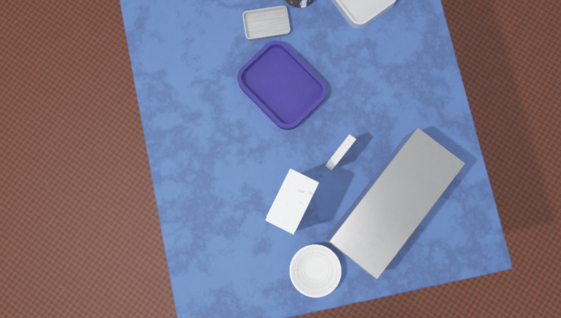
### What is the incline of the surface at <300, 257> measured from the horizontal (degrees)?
46 deg

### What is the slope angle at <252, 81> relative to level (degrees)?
0 deg

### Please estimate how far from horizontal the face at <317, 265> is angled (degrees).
1 deg

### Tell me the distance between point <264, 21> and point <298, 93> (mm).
149 millimeters

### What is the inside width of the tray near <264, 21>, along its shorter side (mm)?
49 millimeters

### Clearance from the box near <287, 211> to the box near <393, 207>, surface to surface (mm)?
55 millimeters

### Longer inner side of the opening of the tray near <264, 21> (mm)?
77 millimeters

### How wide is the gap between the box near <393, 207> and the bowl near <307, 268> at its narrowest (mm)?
9 millimeters

